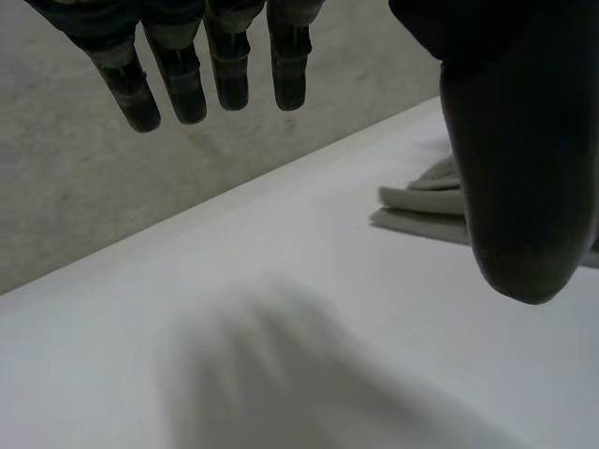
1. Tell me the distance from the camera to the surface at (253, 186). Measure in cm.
I'd say 64.9 cm.
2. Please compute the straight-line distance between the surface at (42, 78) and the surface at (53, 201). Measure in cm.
Looks like 18.5 cm.
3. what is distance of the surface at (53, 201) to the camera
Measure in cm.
About 57.4 cm from the camera.
